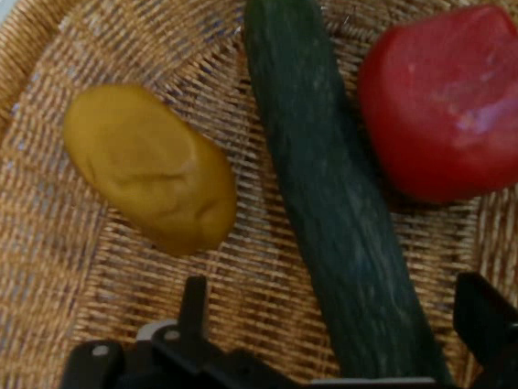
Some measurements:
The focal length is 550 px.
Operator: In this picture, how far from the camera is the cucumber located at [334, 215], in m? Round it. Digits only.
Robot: 0.22
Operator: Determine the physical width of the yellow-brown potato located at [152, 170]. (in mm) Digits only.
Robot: 47
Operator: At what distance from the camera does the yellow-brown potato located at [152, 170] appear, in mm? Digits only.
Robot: 226
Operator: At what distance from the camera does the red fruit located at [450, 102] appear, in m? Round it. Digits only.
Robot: 0.20
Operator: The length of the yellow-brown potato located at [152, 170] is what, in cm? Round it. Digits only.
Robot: 9
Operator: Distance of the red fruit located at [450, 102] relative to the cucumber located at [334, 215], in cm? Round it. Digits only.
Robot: 6
